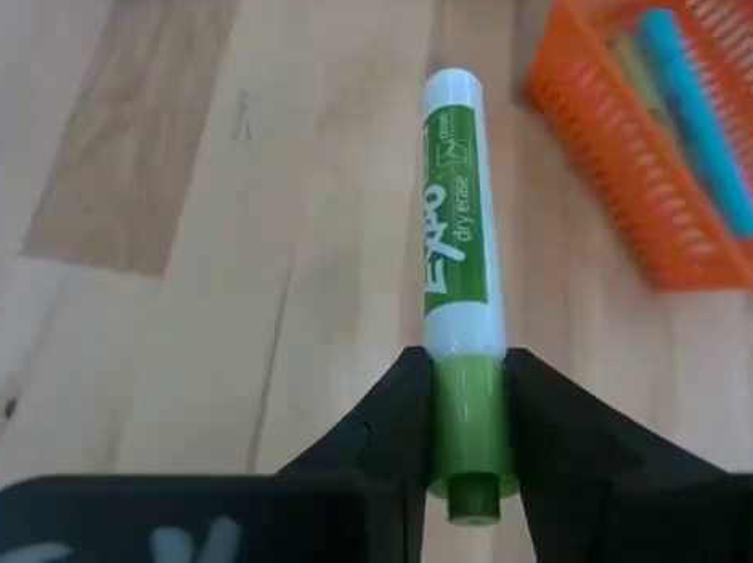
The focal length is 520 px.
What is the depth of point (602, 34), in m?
0.262
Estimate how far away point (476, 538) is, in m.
0.190
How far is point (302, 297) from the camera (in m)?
0.197
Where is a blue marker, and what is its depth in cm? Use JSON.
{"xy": [660, 39], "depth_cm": 24.7}
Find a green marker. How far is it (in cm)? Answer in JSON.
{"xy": [474, 475], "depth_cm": 8.8}
